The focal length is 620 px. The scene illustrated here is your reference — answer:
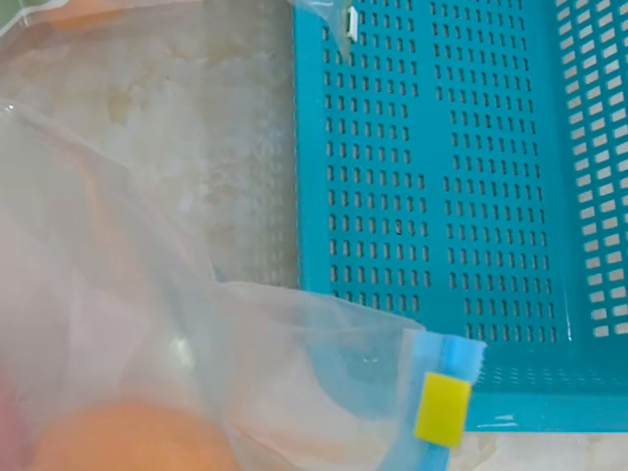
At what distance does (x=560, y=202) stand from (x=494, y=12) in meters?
0.135

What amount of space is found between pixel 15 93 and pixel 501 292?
0.315 metres

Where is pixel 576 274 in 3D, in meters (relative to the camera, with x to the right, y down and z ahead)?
(0.168, 0.027, 0.440)

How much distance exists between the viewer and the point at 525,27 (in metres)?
0.489

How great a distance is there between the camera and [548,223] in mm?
448

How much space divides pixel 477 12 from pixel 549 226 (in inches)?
5.89

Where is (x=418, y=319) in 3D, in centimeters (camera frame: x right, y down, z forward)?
(6.0, 4.9, 39.0)

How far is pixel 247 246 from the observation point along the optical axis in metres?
0.366

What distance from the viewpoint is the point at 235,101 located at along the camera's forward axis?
387 millimetres

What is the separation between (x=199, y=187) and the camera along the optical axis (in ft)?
1.194

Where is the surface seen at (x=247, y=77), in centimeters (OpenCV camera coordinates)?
(-4.5, -9.1, 39.5)

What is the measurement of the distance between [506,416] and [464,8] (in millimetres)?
290

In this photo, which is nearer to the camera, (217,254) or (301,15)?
(301,15)

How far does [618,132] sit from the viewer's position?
438 millimetres

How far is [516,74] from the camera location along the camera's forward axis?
474 mm

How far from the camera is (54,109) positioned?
1.116 feet

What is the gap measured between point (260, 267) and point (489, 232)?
0.156 m

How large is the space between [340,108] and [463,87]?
9.2cm

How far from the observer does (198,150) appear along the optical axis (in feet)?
1.212
